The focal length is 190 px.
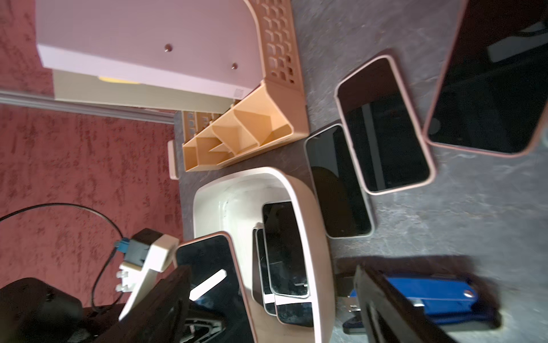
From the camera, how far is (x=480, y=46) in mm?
175

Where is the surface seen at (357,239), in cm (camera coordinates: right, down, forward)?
(12.3, 9.4, 27.0)

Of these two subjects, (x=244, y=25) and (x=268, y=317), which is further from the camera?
(x=268, y=317)

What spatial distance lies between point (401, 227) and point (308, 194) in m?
0.120

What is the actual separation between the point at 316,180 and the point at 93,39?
31.4cm

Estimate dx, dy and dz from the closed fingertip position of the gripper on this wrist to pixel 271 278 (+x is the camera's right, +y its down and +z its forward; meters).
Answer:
(0.001, 0.131, 0.244)

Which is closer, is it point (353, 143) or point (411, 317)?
point (411, 317)

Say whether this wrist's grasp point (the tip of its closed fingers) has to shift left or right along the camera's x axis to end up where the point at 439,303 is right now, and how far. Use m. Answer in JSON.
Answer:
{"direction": "right", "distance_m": 0.163}

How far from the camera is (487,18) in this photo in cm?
17.1

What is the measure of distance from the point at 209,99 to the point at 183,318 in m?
0.304

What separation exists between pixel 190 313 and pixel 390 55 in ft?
1.253

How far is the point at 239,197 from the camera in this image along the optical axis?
476 millimetres

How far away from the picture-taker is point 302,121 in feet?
1.011

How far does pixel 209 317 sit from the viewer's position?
9.25 inches

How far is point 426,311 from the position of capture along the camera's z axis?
0.193 m

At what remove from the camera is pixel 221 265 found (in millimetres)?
242

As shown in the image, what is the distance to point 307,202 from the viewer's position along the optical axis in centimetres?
27.3

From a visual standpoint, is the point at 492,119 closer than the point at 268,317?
Yes

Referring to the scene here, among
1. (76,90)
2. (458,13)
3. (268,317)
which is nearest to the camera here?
(458,13)

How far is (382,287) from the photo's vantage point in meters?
0.080

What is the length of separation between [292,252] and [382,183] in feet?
0.566

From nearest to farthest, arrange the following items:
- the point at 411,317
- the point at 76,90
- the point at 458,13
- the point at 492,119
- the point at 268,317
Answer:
the point at 411,317, the point at 492,119, the point at 458,13, the point at 76,90, the point at 268,317

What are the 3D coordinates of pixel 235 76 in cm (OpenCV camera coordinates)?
(-5.2, -12.6, 28.4)

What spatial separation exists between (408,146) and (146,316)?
0.257m

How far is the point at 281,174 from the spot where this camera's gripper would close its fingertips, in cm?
17.6

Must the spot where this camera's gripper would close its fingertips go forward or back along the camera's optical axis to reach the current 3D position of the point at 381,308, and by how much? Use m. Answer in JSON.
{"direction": "back", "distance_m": 0.020}

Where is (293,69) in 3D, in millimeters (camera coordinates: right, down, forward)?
(39, -152, 320)
